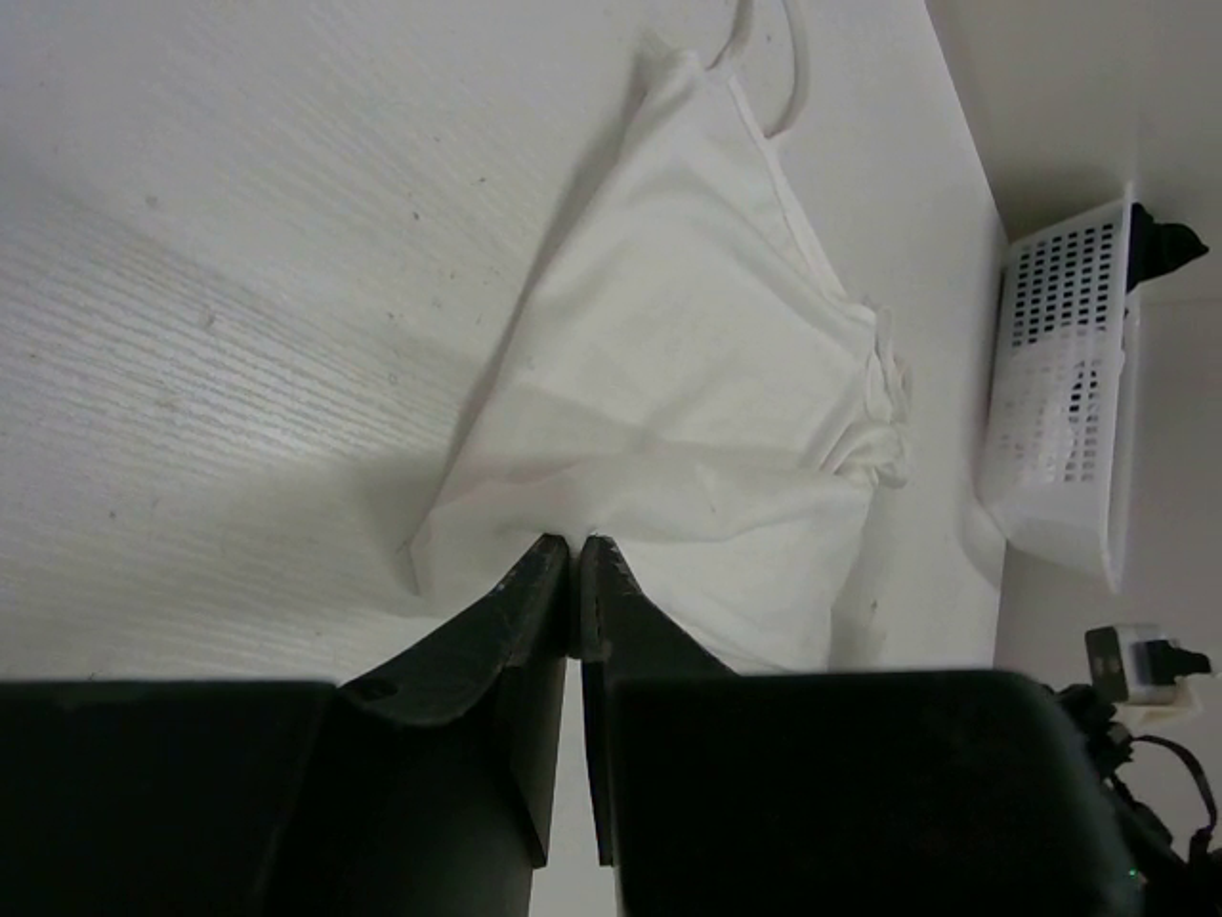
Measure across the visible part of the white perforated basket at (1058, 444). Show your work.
True span ≈ 32.8 cm
Edge pixels: (1049, 559), (1075, 218)
Span in pixels = sqrt((1075 - 1049)^2 + (559 - 218)^2) = 342 px
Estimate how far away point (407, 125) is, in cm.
19.9
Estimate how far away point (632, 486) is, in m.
0.276
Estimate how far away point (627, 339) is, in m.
0.276
